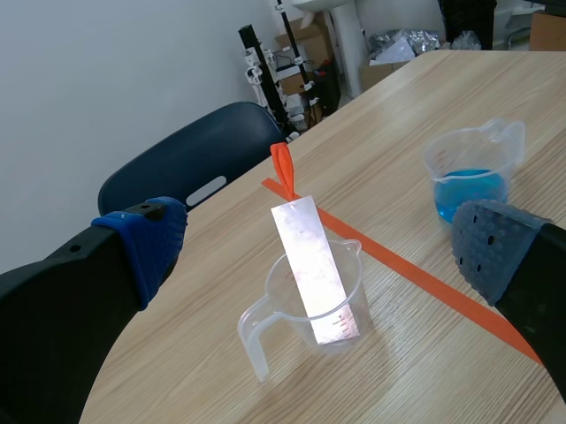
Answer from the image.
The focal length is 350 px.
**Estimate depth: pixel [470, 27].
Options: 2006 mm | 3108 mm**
2006 mm

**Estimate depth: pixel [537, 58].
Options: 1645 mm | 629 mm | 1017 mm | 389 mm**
629 mm

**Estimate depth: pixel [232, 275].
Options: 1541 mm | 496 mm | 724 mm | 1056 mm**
496 mm

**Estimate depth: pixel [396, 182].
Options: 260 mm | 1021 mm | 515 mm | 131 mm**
515 mm

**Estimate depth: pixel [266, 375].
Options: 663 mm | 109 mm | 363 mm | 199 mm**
363 mm

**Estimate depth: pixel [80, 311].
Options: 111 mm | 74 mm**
74 mm

